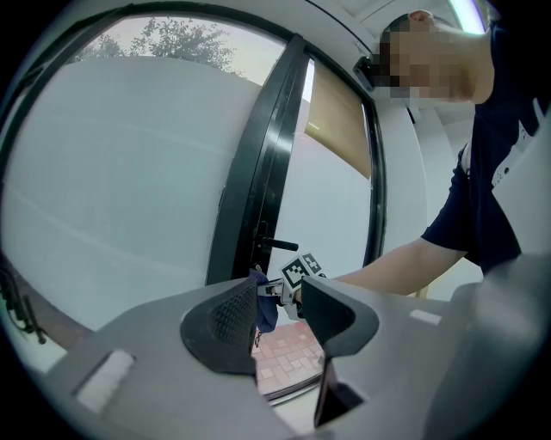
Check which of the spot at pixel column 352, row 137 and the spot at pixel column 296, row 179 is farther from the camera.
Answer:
The farther one is the spot at pixel column 352, row 137.
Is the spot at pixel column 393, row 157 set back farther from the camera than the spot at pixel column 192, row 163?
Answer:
Yep
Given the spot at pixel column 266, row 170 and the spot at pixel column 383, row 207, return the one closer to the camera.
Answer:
The spot at pixel column 266, row 170 is the nearer one.
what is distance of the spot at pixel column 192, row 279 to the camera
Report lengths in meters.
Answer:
Around 0.313 meters.
